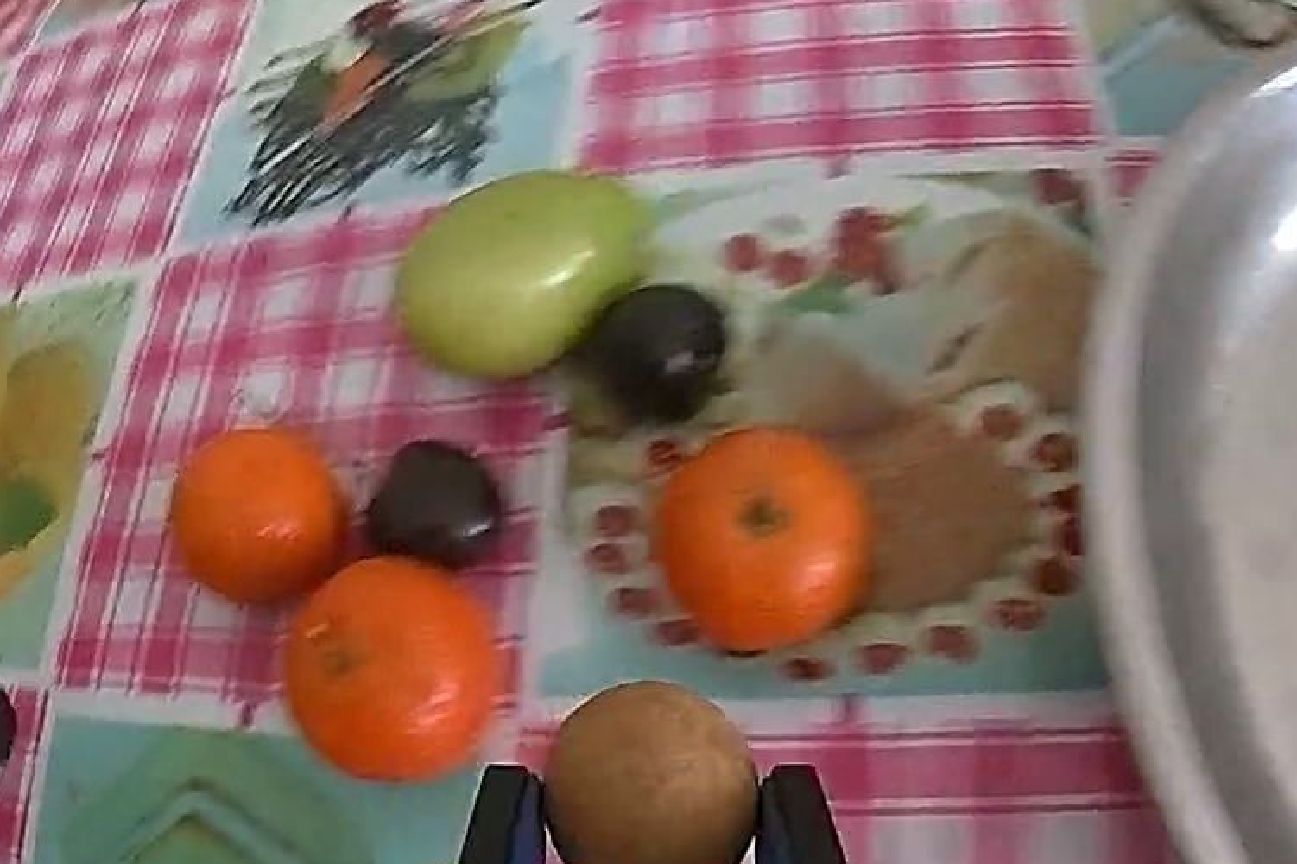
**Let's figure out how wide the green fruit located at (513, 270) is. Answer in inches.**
Approximately 2.0 inches.

